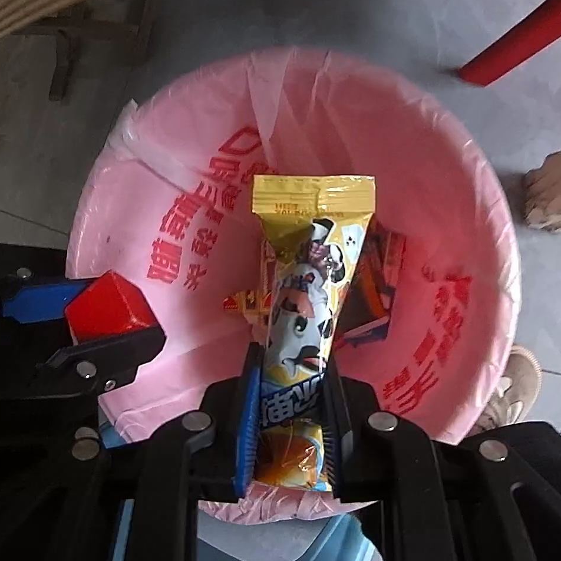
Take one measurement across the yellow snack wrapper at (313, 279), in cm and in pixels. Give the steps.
Real size ≈ 7.0 cm
Edges: (313, 177), (313, 406)
Apparent size = 406 − 177 = 229 px
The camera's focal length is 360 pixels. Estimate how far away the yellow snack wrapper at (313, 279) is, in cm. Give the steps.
Depth = focal length × real size ÷ apparent size = 360 × 7.0 ÷ 229 = 11.0 cm
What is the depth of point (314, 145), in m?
0.25
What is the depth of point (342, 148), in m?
0.24
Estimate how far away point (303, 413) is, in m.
0.10
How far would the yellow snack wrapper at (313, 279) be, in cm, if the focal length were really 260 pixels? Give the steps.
Depth = focal length × real size ÷ apparent size = 260 × 7.0 ÷ 229 = 7.9 cm
